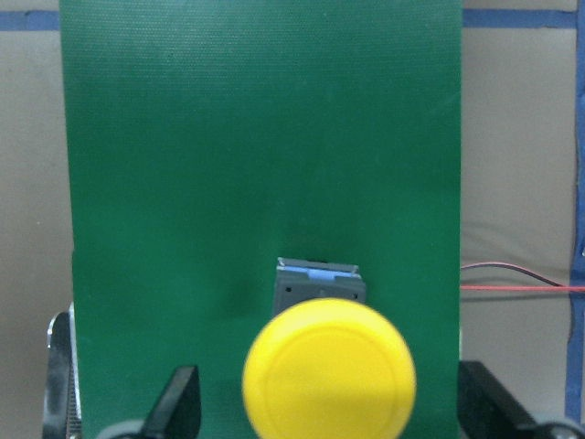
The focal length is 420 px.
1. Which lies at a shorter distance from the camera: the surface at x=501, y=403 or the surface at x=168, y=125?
the surface at x=501, y=403
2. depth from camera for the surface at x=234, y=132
15.8 centimetres
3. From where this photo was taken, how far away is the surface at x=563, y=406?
24.6 centimetres
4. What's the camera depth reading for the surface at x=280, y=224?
16.2 centimetres
